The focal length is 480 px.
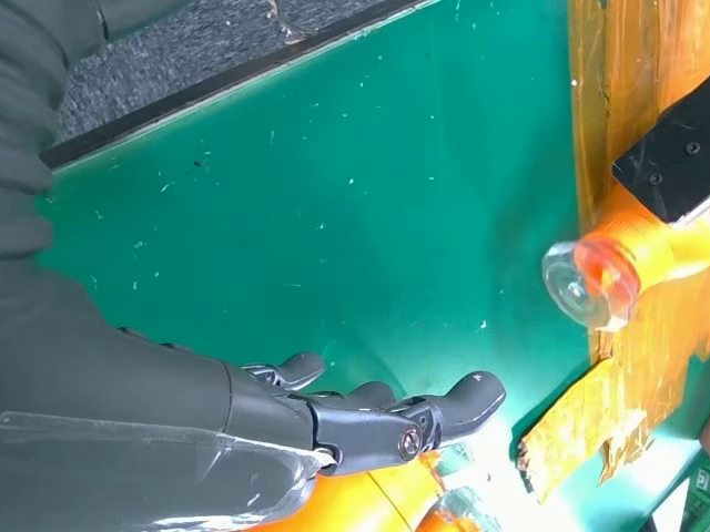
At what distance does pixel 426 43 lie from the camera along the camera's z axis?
224 millimetres

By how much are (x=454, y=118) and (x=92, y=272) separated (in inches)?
7.16

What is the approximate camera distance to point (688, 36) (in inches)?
12.53

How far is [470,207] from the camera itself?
10.87 inches

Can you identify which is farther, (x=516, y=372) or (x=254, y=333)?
(x=516, y=372)

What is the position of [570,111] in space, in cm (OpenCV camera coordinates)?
(13.4, -9.6, 28.9)

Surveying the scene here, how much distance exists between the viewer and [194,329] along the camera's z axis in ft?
0.713

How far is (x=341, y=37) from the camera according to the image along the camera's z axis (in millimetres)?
204

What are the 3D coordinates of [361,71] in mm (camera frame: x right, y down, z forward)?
(3, -86, 213)

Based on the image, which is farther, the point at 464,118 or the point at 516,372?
the point at 516,372

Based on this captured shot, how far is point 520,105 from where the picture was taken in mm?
267

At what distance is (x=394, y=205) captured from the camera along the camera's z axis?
0.248 metres

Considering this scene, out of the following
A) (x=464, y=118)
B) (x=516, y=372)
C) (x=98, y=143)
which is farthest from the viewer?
(x=516, y=372)

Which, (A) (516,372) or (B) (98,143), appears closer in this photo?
(B) (98,143)

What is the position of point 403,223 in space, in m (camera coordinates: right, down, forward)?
(0.026, -0.023, 0.255)

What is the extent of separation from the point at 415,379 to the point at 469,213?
110 mm

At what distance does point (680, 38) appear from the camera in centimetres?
31.5

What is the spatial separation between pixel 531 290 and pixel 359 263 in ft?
0.497

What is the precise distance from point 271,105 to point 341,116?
3.3cm

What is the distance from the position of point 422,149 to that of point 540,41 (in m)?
0.094

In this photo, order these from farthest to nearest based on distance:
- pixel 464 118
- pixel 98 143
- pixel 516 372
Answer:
pixel 516 372, pixel 464 118, pixel 98 143

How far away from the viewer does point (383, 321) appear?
27.2cm
